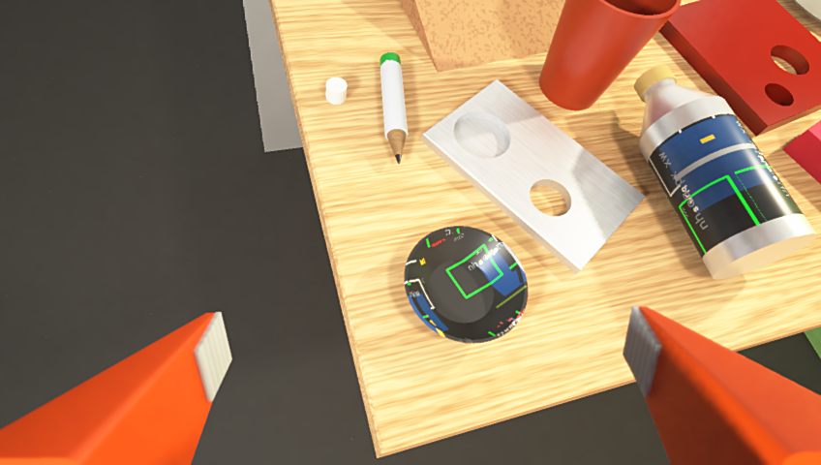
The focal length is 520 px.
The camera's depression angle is 60 deg.
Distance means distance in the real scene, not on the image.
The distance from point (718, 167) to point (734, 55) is 8.3 inches.
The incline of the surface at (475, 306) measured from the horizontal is 0 deg.
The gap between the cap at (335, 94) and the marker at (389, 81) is 1.1 inches.
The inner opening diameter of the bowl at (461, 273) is 3.1 inches.
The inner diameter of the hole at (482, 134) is 1.8 inches.
